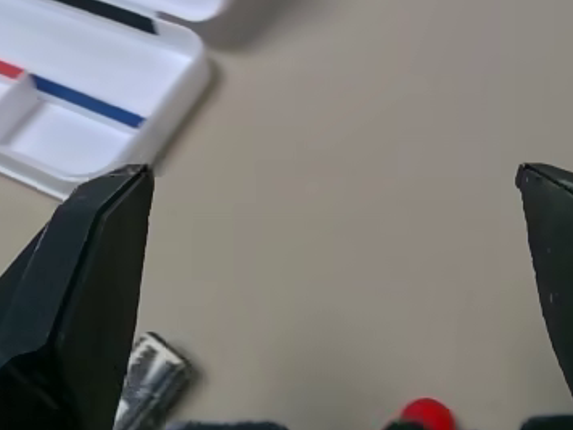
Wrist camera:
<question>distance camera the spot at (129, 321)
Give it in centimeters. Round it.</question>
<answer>11</answer>
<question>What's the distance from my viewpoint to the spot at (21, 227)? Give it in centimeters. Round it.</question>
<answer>23</answer>
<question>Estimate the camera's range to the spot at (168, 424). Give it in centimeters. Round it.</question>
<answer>20</answer>
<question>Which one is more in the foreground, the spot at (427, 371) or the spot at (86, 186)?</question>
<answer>spot at (86, 186)</answer>
